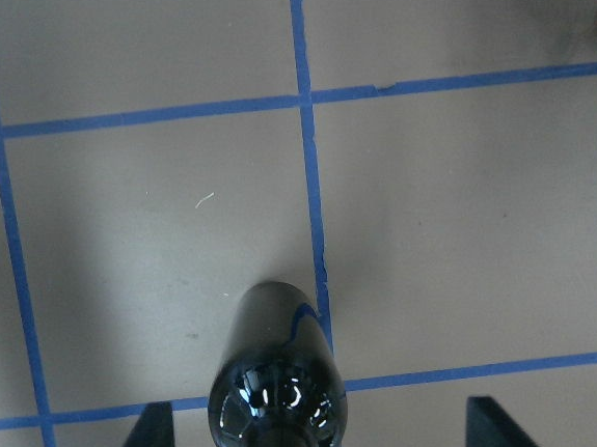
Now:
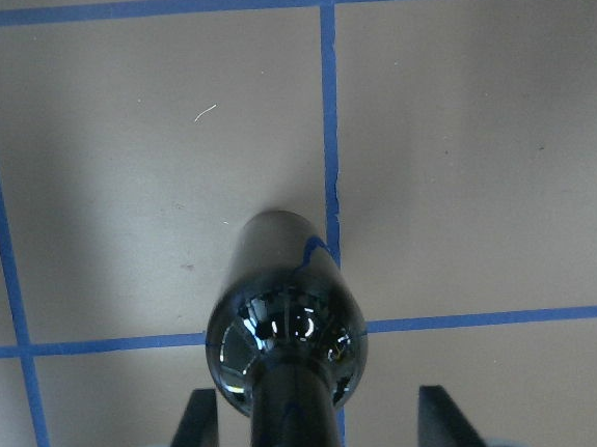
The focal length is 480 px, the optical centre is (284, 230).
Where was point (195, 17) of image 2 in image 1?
[193, 120]
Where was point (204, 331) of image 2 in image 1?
[207, 397]
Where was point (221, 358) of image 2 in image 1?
[221, 424]
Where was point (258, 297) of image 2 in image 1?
[252, 369]
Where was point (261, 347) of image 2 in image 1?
[254, 414]
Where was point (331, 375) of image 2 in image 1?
[313, 438]
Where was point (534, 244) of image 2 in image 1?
[506, 302]
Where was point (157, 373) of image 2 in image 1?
hidden
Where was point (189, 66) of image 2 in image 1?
[189, 161]
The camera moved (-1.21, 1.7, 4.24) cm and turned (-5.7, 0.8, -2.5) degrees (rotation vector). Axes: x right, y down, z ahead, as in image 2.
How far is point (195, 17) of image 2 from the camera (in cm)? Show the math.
Match in image 1: (193, 120)
Lens distortion: small
Corrected for the turn = (193, 120) rotated by (5.7, -0.8, 2.5) degrees = (189, 64)
Disparity in y = 64 − 17 = 47 px
Pixels from centre = 64 − 230 = -166 px
Depth = (focal length × move down − pixels from centre × move ahead) ÷ disparity = (480 × 1.7 − (-166) × 4.24) ÷ 47 = (816 − (-703.84)) ÷ 47 = 1519.84 ÷ 47 = 32.3 cm
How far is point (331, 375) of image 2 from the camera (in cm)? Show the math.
Match in image 1: (313, 438)
Lens distortion: small
Corrected for the turn = (313, 438) rotated by (5.7, -0.8, 2.5) degrees = (298, 384)
Disparity in x = 298 − 331 = -33 px
Pixels from centre = 298 − 284 = 14 px
Depth = (focal length × move right − pixels from centre × move ahead) ÷ disparity = (480 × (-1.21) − 14 × 4.24) ÷ (-33) = (-580.8 − 59.36) ÷ (-33) = -640.16 ÷ (-33) = 19.4 cm
